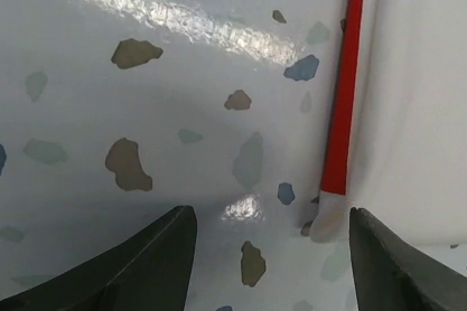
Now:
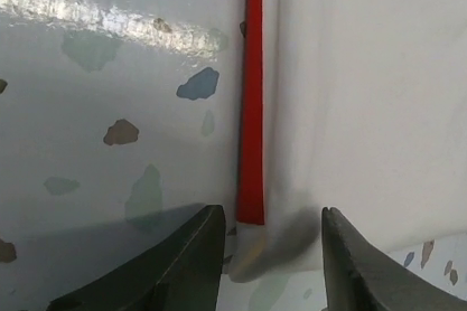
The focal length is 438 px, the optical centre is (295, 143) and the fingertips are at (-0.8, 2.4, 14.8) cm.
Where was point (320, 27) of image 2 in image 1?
[410, 27]
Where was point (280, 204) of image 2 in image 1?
[361, 178]
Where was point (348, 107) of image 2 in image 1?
[428, 101]
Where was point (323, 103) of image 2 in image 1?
[406, 94]
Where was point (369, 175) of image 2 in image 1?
[441, 166]
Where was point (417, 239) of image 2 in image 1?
out of view
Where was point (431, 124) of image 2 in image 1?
out of view
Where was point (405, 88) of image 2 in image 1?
out of view
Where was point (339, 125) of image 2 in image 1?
[419, 116]
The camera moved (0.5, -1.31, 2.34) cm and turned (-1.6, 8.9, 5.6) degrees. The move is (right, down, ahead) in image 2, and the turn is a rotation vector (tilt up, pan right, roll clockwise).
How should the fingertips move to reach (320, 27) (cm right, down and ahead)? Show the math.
Match in image 1: (410, 27)
Lens distortion: small
Without the rotation = (410, 27) rotated by (1.6, -8.9, -5.6) degrees = (328, 10)
Disparity in y = 10 − 27 = -17 px
Pixels from centre = 10 − 143 = -133 px
Depth = (focal length × move down − pixels from centre × move ahead) ÷ disparity = (438 × (-1.31) − (-133) × 2.34) ÷ (-17) = (-573.78 − (-311.22)) ÷ (-17) = -262.56 ÷ (-17) = 15.4 cm
Right of the camera = (x − centre x) × depth ÷ focal length = (320 − 295) × 15.4 ÷ 438 = 0.9 cm
Down from the camera = (y − centre y) × depth ÷ focal length = (27 − 143) × 15.4 ÷ 438 = -4.1 cm
From the fingertips = (right, down, depth) − fingertips = (0.9, -4.1, 15.4) − (-0.8, 2.4, 14.8) = (1.7, -6.5, 0.6) cm
If I closed now, would that point be between the fingertips? no
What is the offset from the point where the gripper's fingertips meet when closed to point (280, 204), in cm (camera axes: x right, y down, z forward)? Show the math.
Match in image 1: (361, 178)
Lens distortion: small
Without the rotation = (361, 178) rotated by (1.6, -8.9, -5.6) degrees = (295, 162)
Disparity in y = 162 − 204 = -42 px
Pixels from centre = 162 − 143 = 19 px
Depth = (focal length × move down − pixels from centre × move ahead) ÷ disparity = (438 × (-1.31) − 19 × 2.34) ÷ (-42) = (-573.78 − 44.46) ÷ (-42) = -618.24 ÷ (-42) = 14.7 cm
Right of the camera = (x − centre x) × depth ÷ focal length = (280 − 295) × 14.7 ÷ 438 = -0.5 cm
Down from the camera = (y − centre y) × depth ÷ focal length = (204 − 143) × 14.7 ÷ 438 = 2.0 cm
From the fingertips = (right, down, depth) − fingertips = (-0.5, 2.0, 14.7) − (-0.8, 2.4, 14.8) = (0.3, -0.4, -0.1) cm
If I closed now, would that point be between the fingertips? yes
